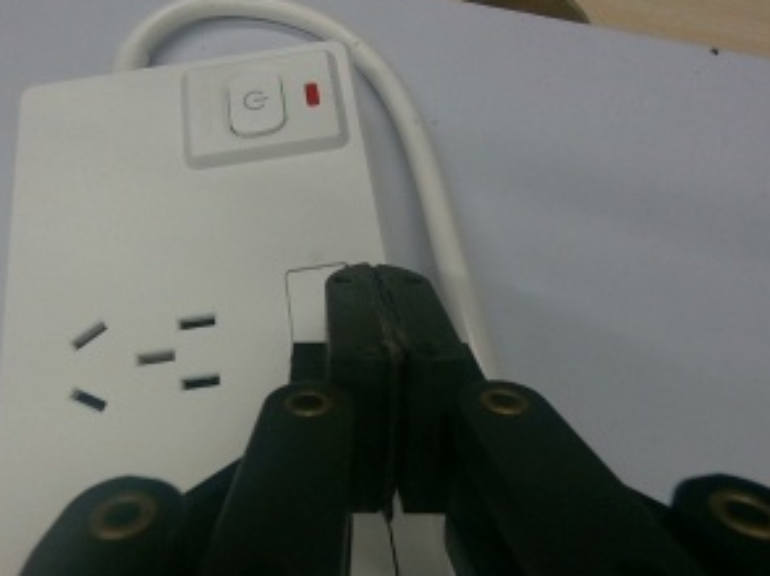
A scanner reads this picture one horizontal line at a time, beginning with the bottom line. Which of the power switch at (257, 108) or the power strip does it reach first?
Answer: the power strip
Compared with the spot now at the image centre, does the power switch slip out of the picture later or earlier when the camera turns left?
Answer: later
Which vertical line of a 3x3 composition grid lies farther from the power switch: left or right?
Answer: right
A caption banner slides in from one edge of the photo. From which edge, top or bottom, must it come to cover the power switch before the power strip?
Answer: top
